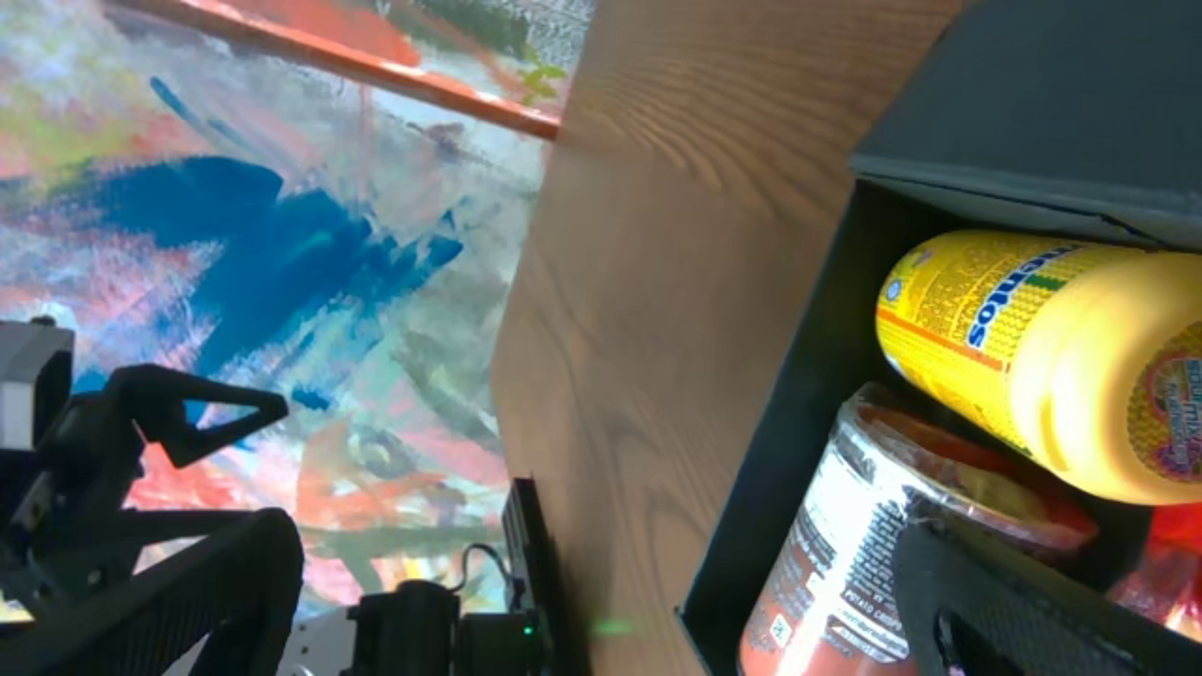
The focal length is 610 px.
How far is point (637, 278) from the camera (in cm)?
52.5
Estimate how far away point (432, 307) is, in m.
1.01
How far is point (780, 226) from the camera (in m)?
0.35
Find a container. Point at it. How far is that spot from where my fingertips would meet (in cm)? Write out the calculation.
Where the fingertips would meet: at (594, 558), depth: about 9.5 cm
Container: at (1041, 327), depth: about 13.2 cm
Forward = object depth - fingertip depth = 13.2 - 9.5 = 3.7 cm
Right of the fingertips: about 9.7 cm
Down from the fingertips: about -3.6 cm
Distance = sqrt(forward^2 + right^2 + down^2) = sqrt(3.7^2 + 9.7^2 + (-3.6)^2) = 11.0 cm
